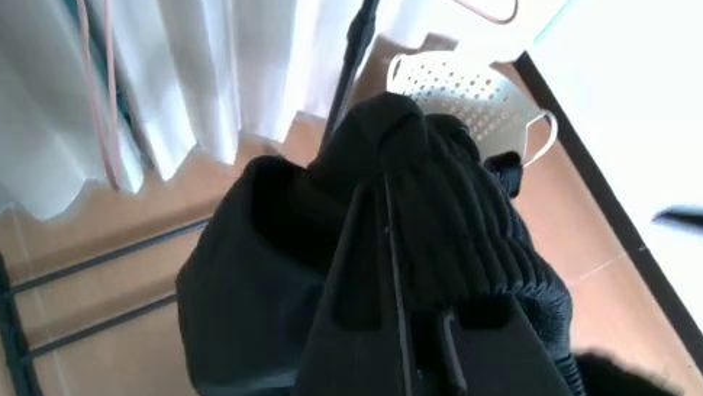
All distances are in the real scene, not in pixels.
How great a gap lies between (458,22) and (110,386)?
1.305 m

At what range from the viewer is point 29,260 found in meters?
1.186

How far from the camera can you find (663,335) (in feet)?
4.876

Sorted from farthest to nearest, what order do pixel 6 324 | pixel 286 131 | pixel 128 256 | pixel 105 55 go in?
pixel 286 131, pixel 128 256, pixel 6 324, pixel 105 55

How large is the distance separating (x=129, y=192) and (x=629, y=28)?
57.63 inches

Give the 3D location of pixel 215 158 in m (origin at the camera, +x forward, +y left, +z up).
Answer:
(1.345, 0.383, 0.110)

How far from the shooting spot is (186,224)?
4.262ft

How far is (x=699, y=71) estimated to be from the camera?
1.190 meters

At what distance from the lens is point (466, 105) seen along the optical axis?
1.447m

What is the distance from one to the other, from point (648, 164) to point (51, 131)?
159.1 centimetres

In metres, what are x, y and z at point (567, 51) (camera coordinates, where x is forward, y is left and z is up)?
(1.543, -0.713, 0.484)

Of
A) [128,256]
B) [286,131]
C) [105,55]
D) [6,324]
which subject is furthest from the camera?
[286,131]

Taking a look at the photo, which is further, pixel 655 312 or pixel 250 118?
pixel 655 312

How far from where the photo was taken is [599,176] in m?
1.581

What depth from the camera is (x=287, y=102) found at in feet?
4.081

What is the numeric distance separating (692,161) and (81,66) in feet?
4.873

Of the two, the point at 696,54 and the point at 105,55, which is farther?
the point at 696,54

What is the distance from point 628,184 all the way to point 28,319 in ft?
5.700

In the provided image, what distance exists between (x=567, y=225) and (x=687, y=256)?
0.350m

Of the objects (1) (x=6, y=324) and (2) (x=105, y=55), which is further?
(1) (x=6, y=324)

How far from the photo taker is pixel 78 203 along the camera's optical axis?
1261mm

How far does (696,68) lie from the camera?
1.196 m

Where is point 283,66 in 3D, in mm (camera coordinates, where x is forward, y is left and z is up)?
(1086, 154, 300)
